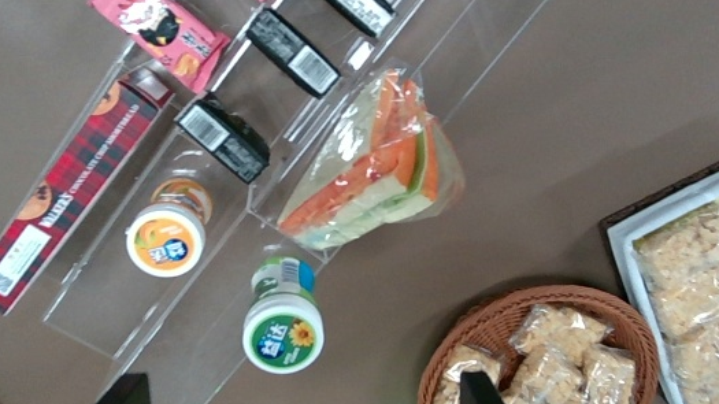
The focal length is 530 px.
The gripper should point straight at the sandwich @ x=370, y=169. How far must it move in each in-plane direction?

right by 2.5 cm, up by 4.8 cm

What is the depth value of the sandwich @ x=370, y=169?

31.1 cm

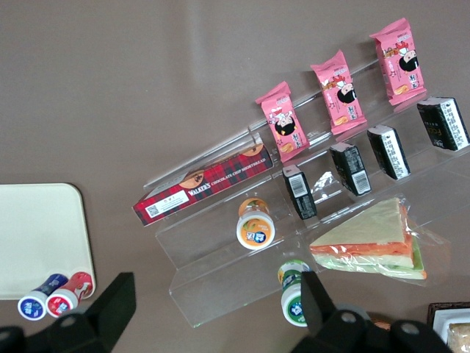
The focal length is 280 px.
The gripper should point straight at the green-lidded jar @ x=294, y=305. How far must it move in each in-plane direction?

right by 8.0 cm, down by 13.7 cm

What is the depth value of the green-lidded jar @ x=294, y=305?

36.0 cm

